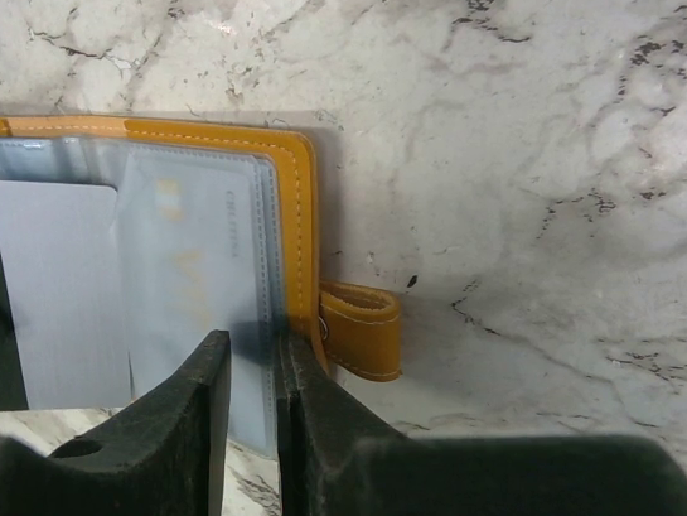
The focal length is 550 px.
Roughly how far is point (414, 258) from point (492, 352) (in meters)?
0.03

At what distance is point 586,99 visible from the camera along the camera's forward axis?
0.355 feet

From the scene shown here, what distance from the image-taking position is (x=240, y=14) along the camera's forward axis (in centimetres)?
12.4

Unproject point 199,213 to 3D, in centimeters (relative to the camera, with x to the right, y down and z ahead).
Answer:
(-3.7, -1.1, 13.8)

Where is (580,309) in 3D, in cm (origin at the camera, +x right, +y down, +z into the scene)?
(5.1, 1.1, 12.5)

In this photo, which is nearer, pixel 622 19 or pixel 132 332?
pixel 622 19

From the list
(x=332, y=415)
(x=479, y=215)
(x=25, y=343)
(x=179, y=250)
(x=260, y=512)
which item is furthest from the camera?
(x=260, y=512)

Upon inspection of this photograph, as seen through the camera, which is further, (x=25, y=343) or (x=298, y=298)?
(x=25, y=343)

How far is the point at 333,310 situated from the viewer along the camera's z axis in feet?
0.45

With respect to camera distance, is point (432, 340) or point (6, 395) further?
point (6, 395)

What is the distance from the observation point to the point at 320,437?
7.6 centimetres

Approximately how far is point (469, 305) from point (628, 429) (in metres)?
0.04

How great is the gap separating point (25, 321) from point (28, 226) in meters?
0.03

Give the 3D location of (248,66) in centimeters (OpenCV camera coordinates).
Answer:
(-2.3, -4.5, 12.9)

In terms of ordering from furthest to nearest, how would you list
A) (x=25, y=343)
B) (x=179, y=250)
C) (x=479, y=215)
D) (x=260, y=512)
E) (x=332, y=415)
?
(x=260, y=512), (x=25, y=343), (x=179, y=250), (x=479, y=215), (x=332, y=415)

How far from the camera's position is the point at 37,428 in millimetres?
237

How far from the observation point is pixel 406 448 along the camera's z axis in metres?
0.03

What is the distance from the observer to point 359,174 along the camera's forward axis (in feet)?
0.43

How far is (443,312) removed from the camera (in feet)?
0.45

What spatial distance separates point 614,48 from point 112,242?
13.0 cm

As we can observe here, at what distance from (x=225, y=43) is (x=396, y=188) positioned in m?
0.05

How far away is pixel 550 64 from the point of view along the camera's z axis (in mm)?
108

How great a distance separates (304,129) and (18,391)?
0.13 meters
